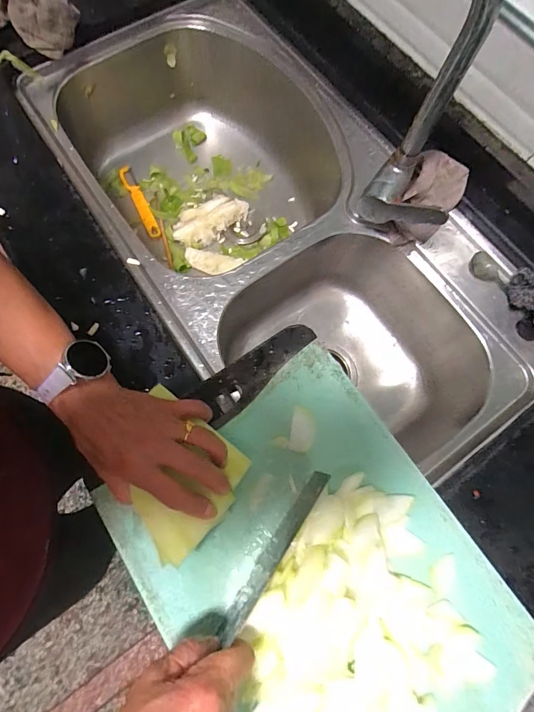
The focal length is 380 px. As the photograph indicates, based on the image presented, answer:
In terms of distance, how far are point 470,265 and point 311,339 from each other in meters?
0.262

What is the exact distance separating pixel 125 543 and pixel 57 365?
19.3cm

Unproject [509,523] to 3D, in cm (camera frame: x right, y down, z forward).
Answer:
(24.8, 17.0, 43.4)

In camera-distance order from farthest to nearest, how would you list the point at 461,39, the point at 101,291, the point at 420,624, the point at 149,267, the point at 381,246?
the point at 381,246 > the point at 149,267 > the point at 101,291 > the point at 420,624 > the point at 461,39

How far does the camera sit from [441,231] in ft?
1.772

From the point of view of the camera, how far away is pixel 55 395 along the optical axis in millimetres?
325

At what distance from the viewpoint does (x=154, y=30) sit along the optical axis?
567 mm

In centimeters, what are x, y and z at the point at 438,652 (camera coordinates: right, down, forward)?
(15.4, 27.0, 39.0)

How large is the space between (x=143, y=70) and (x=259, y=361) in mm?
589

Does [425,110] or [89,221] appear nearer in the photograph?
[425,110]

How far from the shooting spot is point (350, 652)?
36.6 cm

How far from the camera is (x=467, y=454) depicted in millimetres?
472

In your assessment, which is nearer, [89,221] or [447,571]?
[447,571]

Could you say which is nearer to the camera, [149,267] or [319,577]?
[319,577]

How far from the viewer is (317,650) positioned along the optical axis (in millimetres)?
350

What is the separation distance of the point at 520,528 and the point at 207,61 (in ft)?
2.753

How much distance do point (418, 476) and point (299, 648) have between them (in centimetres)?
19.4

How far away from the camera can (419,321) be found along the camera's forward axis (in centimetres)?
61.6

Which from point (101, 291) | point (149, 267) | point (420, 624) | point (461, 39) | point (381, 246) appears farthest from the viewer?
point (381, 246)

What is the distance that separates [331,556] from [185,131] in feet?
2.545

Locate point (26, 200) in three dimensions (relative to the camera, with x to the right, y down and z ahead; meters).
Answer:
(-0.321, -0.207, 0.464)

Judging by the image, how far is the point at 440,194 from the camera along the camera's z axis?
0.513 metres

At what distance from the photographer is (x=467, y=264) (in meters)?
0.537
